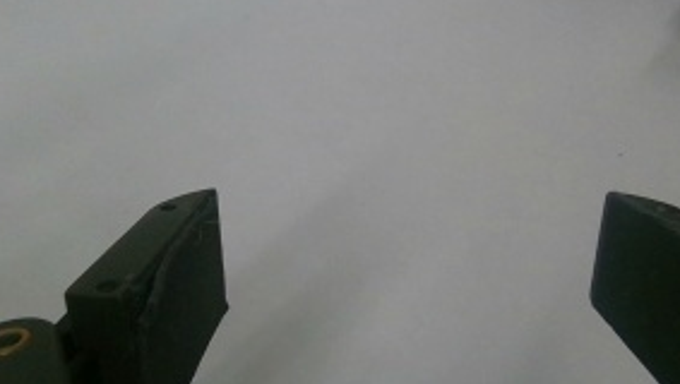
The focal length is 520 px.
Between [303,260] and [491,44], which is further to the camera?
[491,44]

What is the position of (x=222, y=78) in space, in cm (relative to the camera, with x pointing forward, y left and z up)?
(18.9, 4.2, 4.1)

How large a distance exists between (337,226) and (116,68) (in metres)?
0.094

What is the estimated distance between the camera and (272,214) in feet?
0.551

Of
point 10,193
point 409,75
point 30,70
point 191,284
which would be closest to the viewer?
point 191,284

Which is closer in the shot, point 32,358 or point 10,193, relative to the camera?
point 32,358

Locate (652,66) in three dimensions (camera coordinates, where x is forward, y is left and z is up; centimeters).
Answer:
(24.8, -15.0, 6.1)

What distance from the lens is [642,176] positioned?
0.212 m

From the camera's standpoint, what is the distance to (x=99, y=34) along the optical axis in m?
0.187

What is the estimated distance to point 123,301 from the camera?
0.068 m

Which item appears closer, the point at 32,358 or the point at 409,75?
the point at 32,358

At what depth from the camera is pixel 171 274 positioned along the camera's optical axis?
7.9 cm

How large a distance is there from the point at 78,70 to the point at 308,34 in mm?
84

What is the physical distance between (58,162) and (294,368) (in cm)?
9.5

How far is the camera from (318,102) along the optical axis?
0.193 metres

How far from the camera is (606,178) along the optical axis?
0.207m

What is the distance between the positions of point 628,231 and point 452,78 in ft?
0.440

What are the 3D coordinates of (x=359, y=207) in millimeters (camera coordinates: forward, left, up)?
(176, -7, -5)

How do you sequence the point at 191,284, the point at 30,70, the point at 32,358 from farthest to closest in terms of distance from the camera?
the point at 30,70
the point at 191,284
the point at 32,358

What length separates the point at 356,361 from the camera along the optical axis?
0.151m

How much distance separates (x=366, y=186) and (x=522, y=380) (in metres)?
0.081

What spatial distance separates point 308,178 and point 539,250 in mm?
86

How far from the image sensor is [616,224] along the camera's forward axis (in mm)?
95
